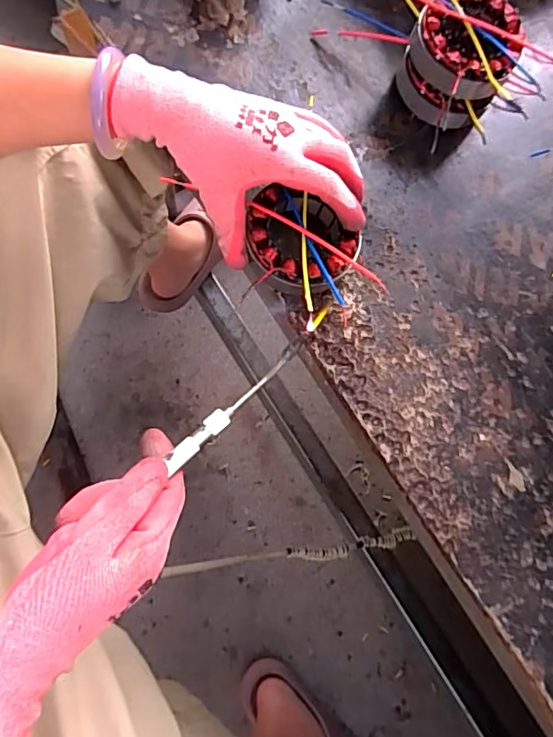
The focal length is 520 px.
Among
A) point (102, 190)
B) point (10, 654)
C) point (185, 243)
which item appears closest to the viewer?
point (10, 654)

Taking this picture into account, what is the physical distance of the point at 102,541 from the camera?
28.3 centimetres

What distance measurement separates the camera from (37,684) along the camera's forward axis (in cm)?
27.4

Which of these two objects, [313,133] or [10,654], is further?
[313,133]

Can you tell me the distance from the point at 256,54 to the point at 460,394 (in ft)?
1.108

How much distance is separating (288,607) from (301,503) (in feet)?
0.515

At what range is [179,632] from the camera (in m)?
0.866

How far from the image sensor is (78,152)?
0.401 m

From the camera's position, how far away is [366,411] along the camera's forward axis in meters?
0.395

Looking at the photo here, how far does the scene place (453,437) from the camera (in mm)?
401

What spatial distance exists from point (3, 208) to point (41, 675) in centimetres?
29.4

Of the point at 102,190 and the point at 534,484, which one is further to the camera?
the point at 102,190

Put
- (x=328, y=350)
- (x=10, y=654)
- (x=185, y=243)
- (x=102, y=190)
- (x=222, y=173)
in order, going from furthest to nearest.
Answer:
(x=185, y=243) > (x=102, y=190) > (x=328, y=350) > (x=222, y=173) > (x=10, y=654)

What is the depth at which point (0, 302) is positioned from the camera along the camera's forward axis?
1.342 ft

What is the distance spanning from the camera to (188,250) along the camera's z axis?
2.370 ft

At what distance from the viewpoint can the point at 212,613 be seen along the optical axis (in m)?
0.879

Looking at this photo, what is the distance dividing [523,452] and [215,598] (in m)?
0.628

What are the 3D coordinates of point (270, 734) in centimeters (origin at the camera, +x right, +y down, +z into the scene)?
(-0.7, 48.2, 77.4)

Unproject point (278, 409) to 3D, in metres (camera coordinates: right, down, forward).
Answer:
(0.005, 0.052, 0.792)

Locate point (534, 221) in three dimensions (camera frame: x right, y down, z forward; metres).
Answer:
(0.227, -0.133, 0.444)

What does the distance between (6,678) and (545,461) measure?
0.367m

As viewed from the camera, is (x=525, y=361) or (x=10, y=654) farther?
(x=525, y=361)

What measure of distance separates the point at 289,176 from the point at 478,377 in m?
0.216
